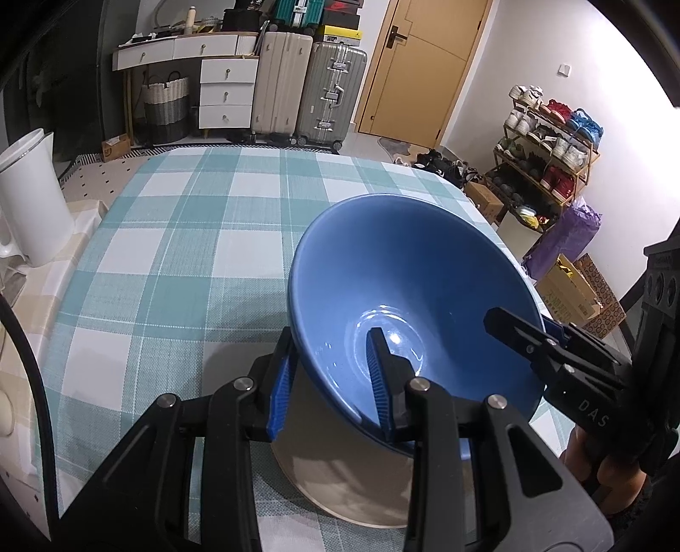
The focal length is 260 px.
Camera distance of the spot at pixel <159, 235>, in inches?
12.4
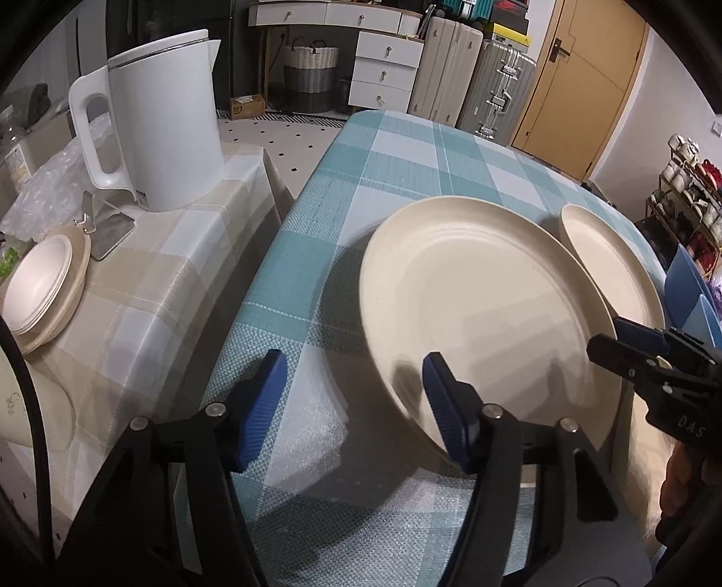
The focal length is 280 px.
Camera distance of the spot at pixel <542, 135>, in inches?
77.1
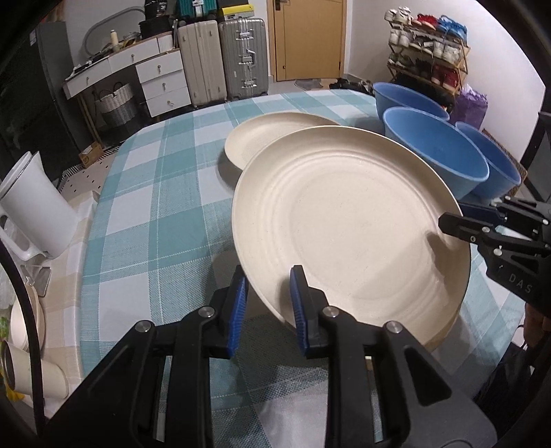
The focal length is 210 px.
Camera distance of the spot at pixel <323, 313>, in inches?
2.9
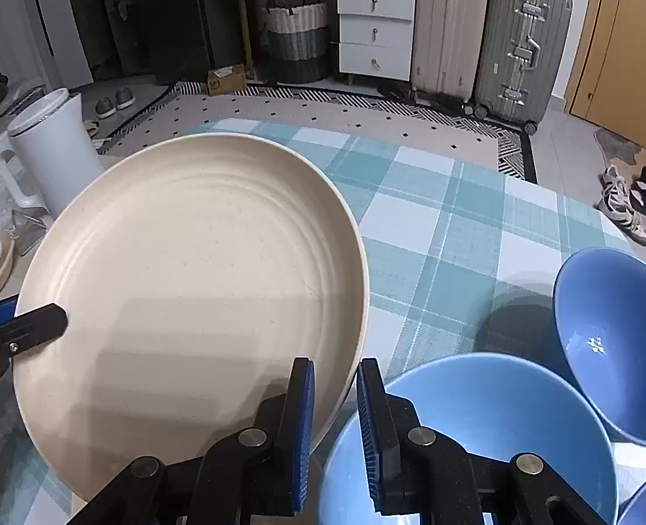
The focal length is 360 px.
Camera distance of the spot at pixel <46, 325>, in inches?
6.2
